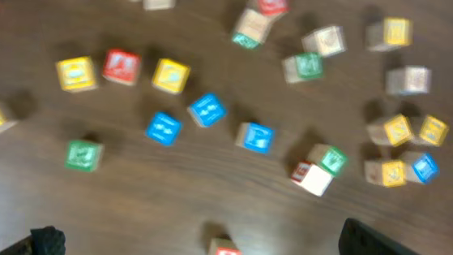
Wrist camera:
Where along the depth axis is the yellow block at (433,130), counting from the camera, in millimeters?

352mm

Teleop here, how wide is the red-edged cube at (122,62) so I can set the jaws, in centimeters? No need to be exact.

4cm

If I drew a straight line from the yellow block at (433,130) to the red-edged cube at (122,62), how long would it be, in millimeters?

414mm

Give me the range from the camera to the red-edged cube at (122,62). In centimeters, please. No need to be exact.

29cm

